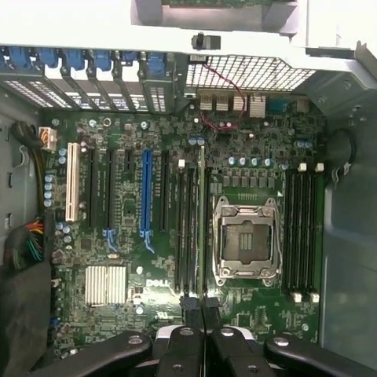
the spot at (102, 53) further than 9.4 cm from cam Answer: Yes
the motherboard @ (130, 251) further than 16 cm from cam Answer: Yes
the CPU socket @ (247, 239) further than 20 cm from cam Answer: Yes
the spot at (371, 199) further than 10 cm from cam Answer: Yes
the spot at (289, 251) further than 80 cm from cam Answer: No
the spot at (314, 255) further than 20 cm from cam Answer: Yes
